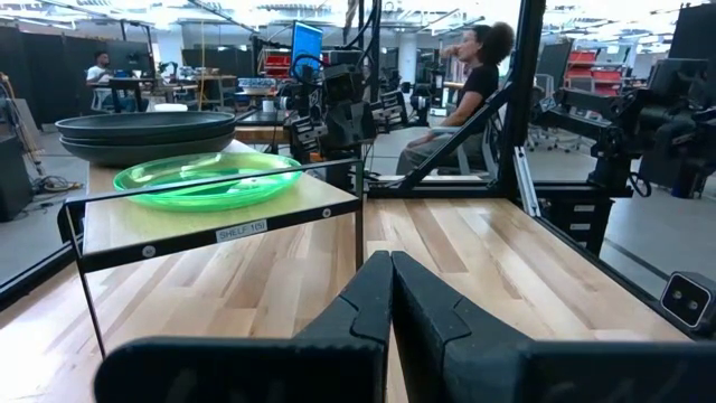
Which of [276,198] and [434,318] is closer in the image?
[434,318]

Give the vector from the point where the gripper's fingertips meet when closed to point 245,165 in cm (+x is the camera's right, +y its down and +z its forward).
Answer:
(-13.0, -6.0, 26.8)

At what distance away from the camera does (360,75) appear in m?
0.566

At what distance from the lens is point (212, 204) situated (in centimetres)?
27.0

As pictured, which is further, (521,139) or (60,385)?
(521,139)

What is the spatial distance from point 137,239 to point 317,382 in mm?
242

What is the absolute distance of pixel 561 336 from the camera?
1.216ft

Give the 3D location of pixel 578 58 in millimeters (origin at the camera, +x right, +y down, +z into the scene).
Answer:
(2789, -1858, 4571)

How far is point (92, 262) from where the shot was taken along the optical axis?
21.7 centimetres

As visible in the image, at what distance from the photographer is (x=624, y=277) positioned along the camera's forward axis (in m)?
0.480

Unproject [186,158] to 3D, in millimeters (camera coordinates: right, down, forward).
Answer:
(-182, -48, 377)

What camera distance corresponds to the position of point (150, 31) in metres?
4.741

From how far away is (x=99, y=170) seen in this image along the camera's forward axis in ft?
1.267

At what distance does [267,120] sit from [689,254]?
291.9 cm

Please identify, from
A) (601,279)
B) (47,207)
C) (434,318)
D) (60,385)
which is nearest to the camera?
(434,318)

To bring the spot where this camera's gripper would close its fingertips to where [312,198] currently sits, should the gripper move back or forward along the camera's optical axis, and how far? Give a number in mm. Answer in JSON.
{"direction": "forward", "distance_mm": 207}

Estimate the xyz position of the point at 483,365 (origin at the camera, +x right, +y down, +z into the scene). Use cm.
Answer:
(1.6, 2.1, 4.6)

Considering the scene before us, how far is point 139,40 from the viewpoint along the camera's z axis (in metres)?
4.889

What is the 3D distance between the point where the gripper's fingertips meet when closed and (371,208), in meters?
0.607

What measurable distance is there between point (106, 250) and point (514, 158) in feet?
2.395

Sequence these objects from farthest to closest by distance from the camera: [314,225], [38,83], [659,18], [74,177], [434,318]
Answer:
[38,83] > [659,18] > [74,177] > [314,225] > [434,318]

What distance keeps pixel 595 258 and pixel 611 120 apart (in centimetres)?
38.5

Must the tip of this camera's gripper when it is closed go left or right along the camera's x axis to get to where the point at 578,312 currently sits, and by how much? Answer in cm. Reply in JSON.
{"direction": "right", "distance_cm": 23.8}

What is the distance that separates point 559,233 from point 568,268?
123 millimetres

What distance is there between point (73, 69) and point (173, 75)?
4.183 feet

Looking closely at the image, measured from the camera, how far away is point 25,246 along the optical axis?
2315 millimetres
